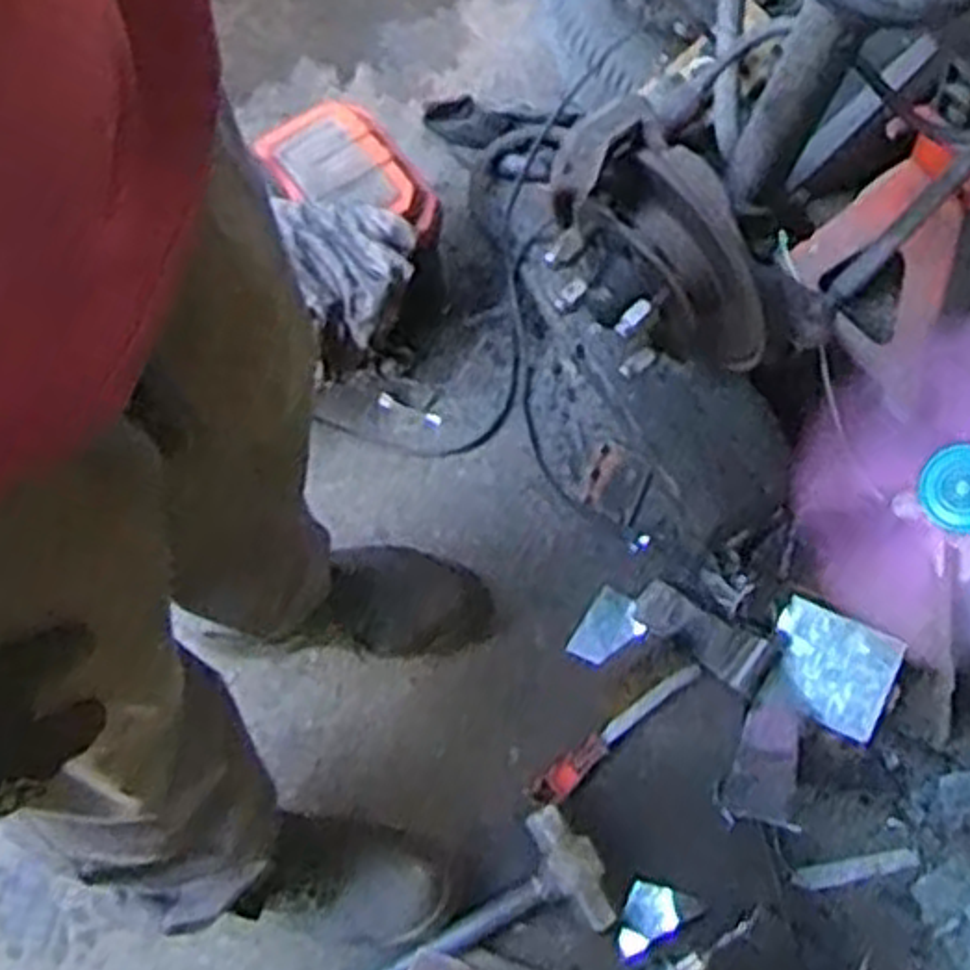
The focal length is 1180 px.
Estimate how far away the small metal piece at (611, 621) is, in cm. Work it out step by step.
Endpoints: (632, 598), (589, 665)
Physical span ≈ 8.4 cm
Span in the image = √((632 - 589)² + (665 - 598)²) = 80 px
Distance from the camera = focal length · physical span / span in the image = 1180 · 8.4 / 80 = 123.9 cm
